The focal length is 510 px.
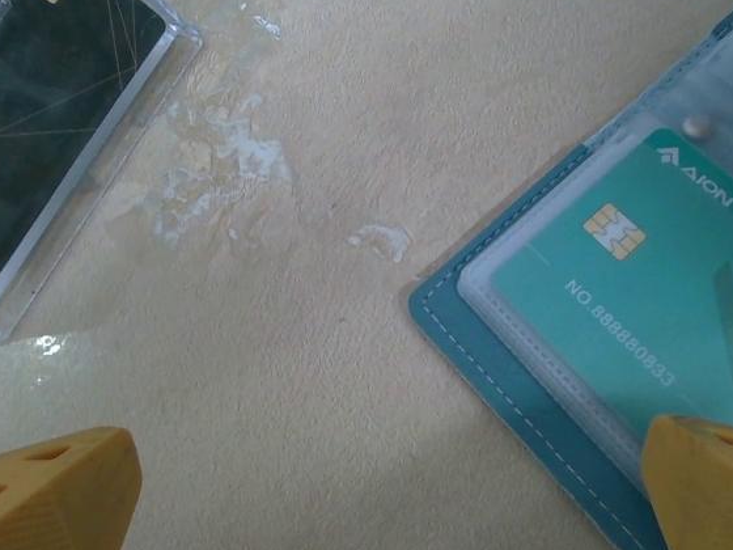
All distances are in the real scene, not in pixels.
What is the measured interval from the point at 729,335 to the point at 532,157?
2.30 inches

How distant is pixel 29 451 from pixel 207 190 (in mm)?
78

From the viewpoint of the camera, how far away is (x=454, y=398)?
0.381 feet

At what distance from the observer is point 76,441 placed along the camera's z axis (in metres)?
0.09

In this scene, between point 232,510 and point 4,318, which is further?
point 4,318

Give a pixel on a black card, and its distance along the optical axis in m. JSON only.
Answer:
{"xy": [46, 117], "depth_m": 0.134}

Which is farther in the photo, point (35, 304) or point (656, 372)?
point (35, 304)

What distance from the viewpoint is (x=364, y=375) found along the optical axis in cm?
12.1

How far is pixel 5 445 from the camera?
135 mm

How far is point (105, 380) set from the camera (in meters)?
0.13

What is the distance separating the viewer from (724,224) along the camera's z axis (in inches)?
4.07

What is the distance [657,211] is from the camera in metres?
0.11

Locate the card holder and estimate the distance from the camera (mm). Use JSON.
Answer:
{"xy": [530, 392], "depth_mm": 108}

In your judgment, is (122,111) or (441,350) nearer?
(441,350)

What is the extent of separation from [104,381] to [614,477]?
12.2 centimetres

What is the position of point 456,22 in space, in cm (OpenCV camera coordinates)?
(2.5, -7.1, 14.0)

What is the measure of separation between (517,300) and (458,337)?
1.6 centimetres

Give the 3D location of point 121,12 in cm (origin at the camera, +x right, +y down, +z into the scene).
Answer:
(-6.8, -7.2, 13.9)

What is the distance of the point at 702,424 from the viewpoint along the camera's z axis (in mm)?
84
